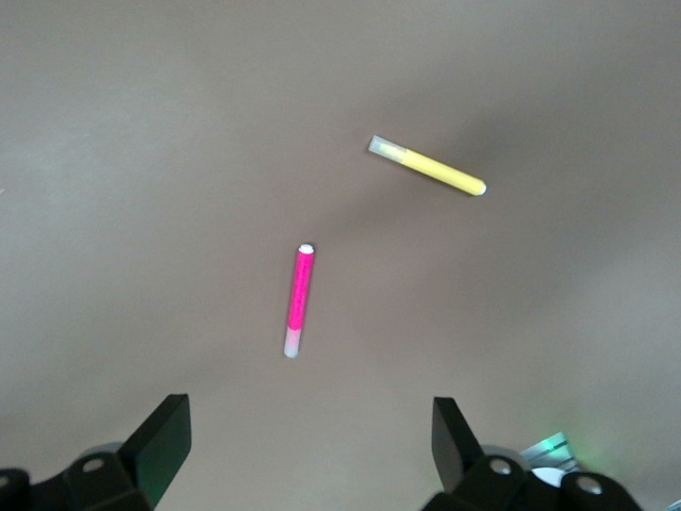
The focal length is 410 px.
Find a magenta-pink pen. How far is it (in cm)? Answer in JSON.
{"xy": [305, 252], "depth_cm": 43.2}
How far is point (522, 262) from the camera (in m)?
0.48
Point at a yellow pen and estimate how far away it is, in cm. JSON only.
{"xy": [410, 159], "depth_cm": 41.0}
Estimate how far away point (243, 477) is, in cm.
53.2
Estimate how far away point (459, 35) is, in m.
0.39
